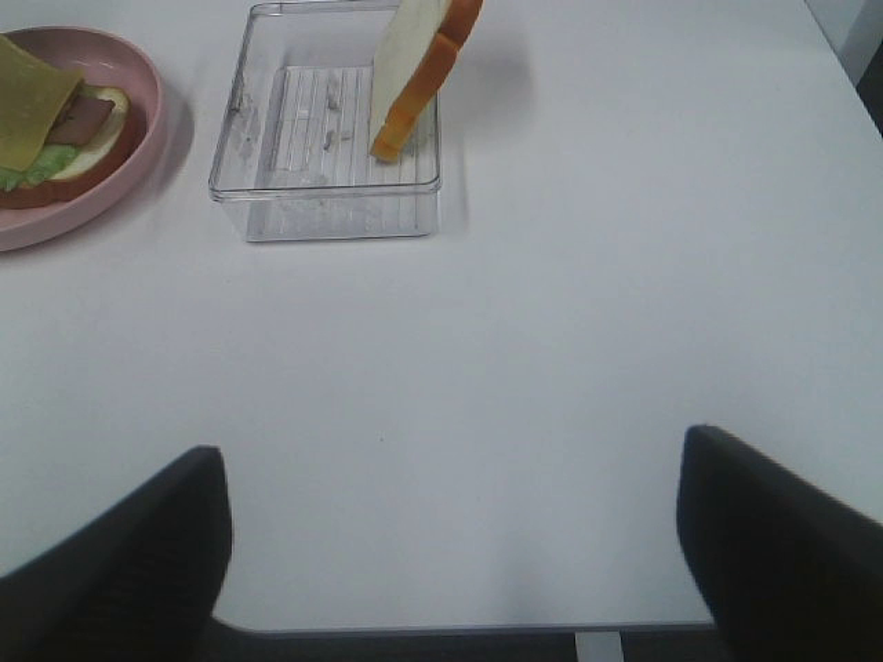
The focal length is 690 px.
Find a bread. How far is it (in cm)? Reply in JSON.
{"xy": [105, 152], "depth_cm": 44.7}
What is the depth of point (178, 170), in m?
0.471
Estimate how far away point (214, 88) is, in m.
0.519
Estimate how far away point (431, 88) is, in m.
0.416
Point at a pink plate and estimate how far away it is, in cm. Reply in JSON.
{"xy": [108, 61], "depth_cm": 51.2}
